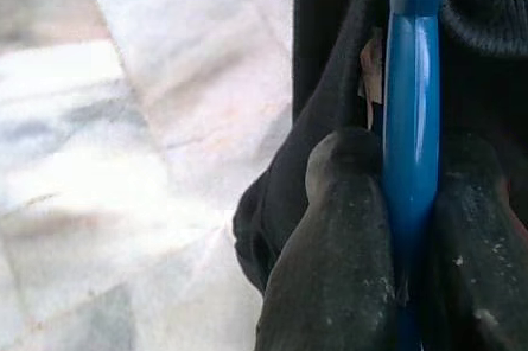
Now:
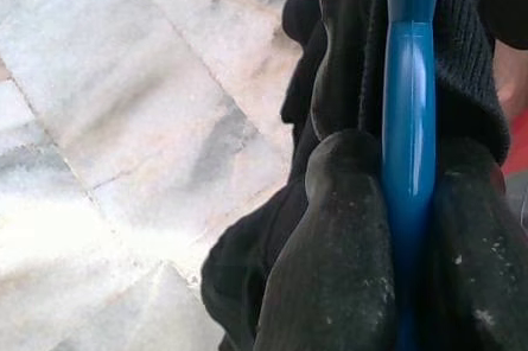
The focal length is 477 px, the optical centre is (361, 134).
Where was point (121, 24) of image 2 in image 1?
[213, 1]
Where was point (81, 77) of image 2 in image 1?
[170, 45]
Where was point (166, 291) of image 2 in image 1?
[218, 255]
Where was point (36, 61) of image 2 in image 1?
[133, 24]
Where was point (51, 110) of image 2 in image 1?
[140, 71]
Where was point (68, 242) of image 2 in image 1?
[137, 194]
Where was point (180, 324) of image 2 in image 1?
[227, 290]
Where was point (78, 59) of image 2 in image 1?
[170, 28]
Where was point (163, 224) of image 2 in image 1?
[224, 193]
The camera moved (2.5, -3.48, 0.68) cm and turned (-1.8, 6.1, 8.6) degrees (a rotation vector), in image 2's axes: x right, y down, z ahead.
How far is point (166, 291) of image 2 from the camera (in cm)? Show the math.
Same point in image 1: (218, 255)
Lens distortion: small
Corrected for the turn = (218, 255) rotated by (1.8, -6.1, -8.6) degrees = (182, 268)
Shift in y = 268 − 291 = -23 px
Pixels from centre = 268 − 134 = 134 px
Depth = (focal length × move down − pixels from centre × move ahead) / shift = (477 × (-3.48) − 134 × 0.68) / (-23) = (-1659.96 − 91.12) / (-23) = -1751.08 / (-23) = 76.1 cm
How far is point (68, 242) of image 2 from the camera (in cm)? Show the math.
Same point in image 1: (137, 194)
Lens distortion: small
Corrected for the turn = (137, 194) rotated by (1.8, -6.1, -8.6) degrees = (84, 220)
Shift in y = 220 − 242 = -22 px
Pixels from centre = 220 − 134 = 86 px
Depth = (focal length × move down − pixels from centre × move ahead) / shift = (477 × (-3.48) − 86 × 0.68) / (-22) = (-1659.96 − 58.48) / (-22) = -1718.44 / (-22) = 78.1 cm
